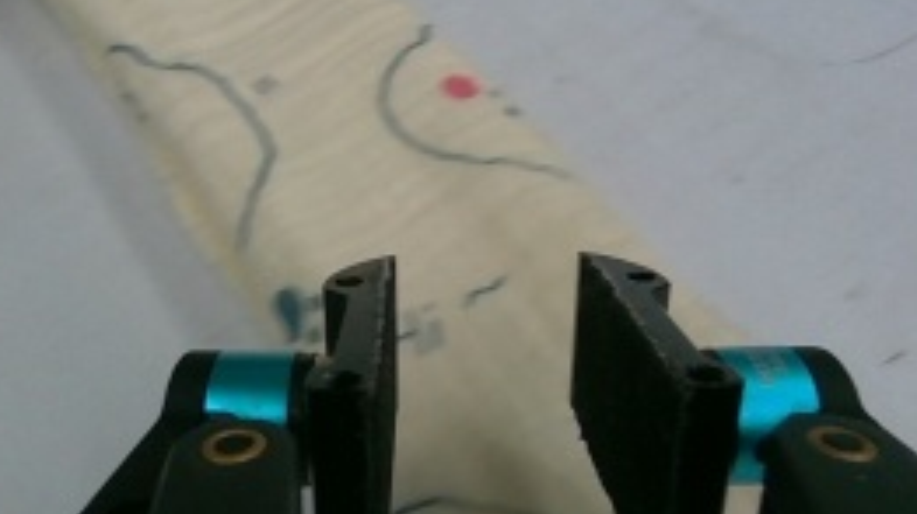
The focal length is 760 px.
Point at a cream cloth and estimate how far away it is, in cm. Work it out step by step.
Location: (351, 152)
Edges: (257, 306), (524, 120)
Apparent size = √((524 - 257)² + (306 - 120)²) = 325 px
Real size ≈ 6.9 cm
Depth = focal length × real size / apparent size = 760 × 6.9 / 325 = 16.1 cm
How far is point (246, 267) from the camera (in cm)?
15.6
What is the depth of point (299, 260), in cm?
14.9
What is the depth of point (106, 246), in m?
0.18
